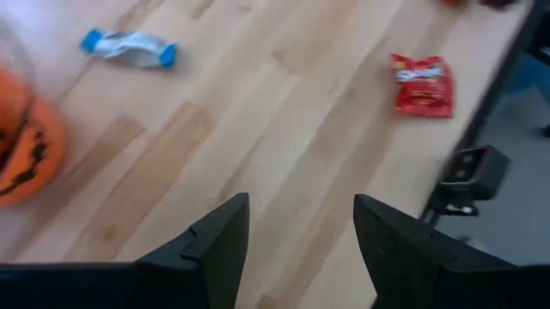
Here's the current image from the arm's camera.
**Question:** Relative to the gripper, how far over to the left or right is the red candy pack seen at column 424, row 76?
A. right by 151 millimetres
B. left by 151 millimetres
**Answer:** A

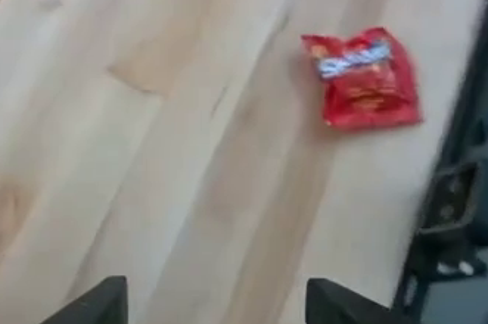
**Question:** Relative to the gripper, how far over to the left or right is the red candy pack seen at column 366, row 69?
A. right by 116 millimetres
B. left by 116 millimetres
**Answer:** A

